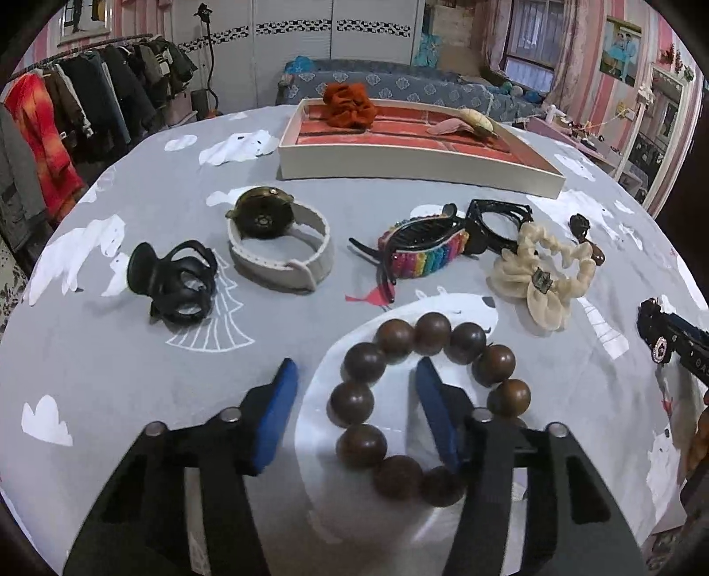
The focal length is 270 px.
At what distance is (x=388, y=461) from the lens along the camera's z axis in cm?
9.2

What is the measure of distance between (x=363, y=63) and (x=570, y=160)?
10.153 feet

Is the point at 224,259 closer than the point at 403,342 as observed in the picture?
No

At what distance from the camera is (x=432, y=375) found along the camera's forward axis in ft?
0.339

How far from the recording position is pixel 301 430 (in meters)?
0.108

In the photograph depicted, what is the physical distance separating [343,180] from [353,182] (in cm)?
1.0

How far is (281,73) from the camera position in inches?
96.64

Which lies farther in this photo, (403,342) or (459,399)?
(403,342)

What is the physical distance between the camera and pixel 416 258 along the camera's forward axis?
0.516 ft

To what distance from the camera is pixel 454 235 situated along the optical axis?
169mm

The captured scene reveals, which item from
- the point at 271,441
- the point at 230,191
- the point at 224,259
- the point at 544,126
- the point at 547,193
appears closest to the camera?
the point at 271,441

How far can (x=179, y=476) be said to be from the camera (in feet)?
0.176

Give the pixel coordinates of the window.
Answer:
(527, 67)

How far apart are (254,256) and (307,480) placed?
0.121 m

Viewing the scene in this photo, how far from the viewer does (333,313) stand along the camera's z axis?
15.0 cm

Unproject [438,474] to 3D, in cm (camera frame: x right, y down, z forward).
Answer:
(3.3, 7.3, 8.7)

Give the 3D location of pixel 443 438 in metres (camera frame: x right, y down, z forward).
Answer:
(0.029, 0.048, 0.076)

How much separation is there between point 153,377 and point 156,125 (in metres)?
2.629
